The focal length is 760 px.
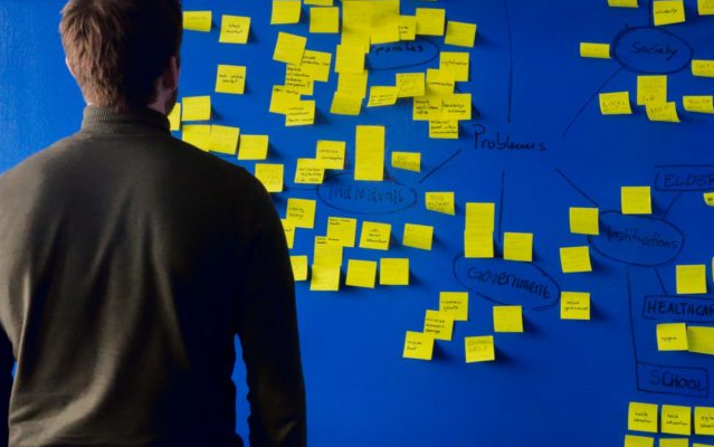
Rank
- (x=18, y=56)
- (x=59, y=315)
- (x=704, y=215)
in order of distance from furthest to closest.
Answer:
1. (x=18, y=56)
2. (x=704, y=215)
3. (x=59, y=315)

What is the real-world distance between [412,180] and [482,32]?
46 centimetres

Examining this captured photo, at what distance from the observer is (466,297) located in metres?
2.20

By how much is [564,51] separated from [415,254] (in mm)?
710

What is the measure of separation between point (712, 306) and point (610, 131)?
22.0 inches

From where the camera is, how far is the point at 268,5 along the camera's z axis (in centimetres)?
230

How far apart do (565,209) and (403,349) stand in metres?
0.62

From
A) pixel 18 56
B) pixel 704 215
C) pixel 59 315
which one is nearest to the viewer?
pixel 59 315

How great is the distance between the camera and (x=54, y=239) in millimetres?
1094

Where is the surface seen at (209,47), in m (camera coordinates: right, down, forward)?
(-0.45, -0.54, 2.34)

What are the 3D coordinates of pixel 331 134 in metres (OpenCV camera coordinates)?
(-0.08, -0.26, 2.27)

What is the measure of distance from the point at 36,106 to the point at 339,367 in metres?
1.27

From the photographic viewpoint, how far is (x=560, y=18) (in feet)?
7.01

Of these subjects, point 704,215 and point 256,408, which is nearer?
point 256,408

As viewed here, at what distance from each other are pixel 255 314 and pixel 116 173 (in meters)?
0.29

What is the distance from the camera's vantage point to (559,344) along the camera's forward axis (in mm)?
2155

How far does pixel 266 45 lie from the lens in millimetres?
2302

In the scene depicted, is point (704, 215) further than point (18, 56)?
No

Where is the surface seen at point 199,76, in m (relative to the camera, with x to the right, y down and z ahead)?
(-0.48, -0.45, 2.34)

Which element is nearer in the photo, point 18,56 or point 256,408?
point 256,408

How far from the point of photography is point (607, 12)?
2.11 metres

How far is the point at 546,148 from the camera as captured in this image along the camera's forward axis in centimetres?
215

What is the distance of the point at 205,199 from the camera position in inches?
43.3
